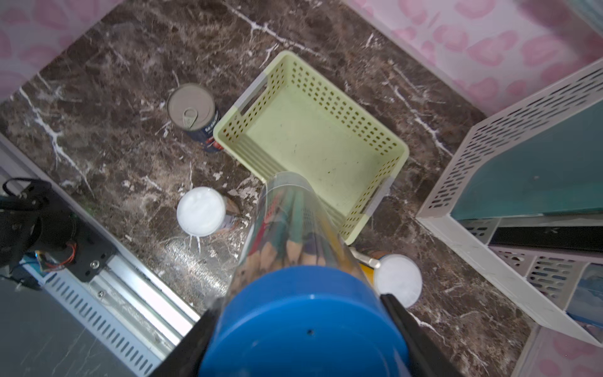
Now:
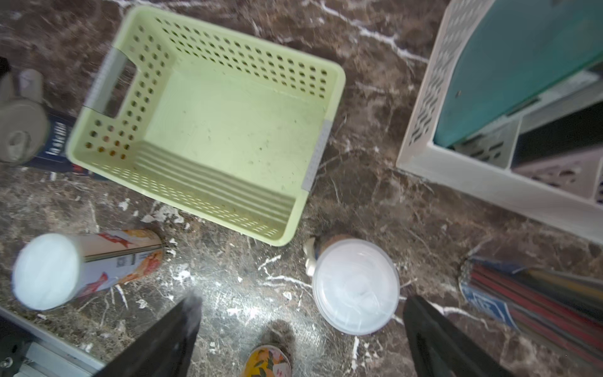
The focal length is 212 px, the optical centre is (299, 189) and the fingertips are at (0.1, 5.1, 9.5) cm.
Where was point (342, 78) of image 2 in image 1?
[407, 154]
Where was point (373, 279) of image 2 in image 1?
[409, 281]
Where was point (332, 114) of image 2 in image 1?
[395, 175]
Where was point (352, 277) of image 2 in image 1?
[398, 276]
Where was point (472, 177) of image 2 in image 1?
[463, 243]
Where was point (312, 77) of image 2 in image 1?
[384, 142]
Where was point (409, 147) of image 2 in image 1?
[429, 209]
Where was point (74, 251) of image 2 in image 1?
[223, 205]
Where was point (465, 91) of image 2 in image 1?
[478, 192]
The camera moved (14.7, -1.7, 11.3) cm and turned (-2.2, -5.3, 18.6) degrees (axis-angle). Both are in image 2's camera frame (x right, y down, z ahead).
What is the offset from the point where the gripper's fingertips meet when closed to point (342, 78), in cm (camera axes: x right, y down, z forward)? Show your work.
Same point in image 1: (407, 154)
Lens distortion: small
With the camera's turn undone = (407, 154) rotated by (2.2, 5.3, -18.6) degrees = (414, 106)
Shift in x = 414 - 342 = 72 px
Pixels from centre = 414 - 299 = 115 px
Depth = (focal length · move right - pixels from centre · move ahead) / shift = (212 · 14.7 - 115 · 11.3) / 72 = (3116.4 - 1299.5) / 72 = 1816.9 / 72 = 25.2 cm
Right of the camera ≈ 5.2 cm
Down from the camera ≈ -12.4 cm
Offset = (right, down, depth) - fingertips = (5.2, -12.4, 25.2) - (0.1, 5.1, 9.5) = (5.1, -17.5, 15.7) cm
Is that point where the fingertips would close? no
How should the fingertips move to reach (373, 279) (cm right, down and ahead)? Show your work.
Same point in image 1: (409, 281)
Lens distortion: small
With the camera's turn undone = (409, 281) rotated by (2.2, 5.3, -18.6) degrees = (457, 232)
Shift in x = 457 - 373 = 84 px
Pixels from centre = 457 - 299 = 158 px
Depth = (focal length · move right - pixels from centre · move ahead) / shift = (212 · 14.7 - 158 · 11.3) / 84 = (3116.4 - 1785.4) / 84 = 1331 / 84 = 15.8 cm
Right of the camera ≈ 5.5 cm
Down from the camera ≈ 6.3 cm
Offset = (right, down, depth) - fingertips = (5.5, 6.3, 15.8) - (0.1, 5.1, 9.5) = (5.4, 1.2, 6.3) cm
Is that point where the fingertips would close? no
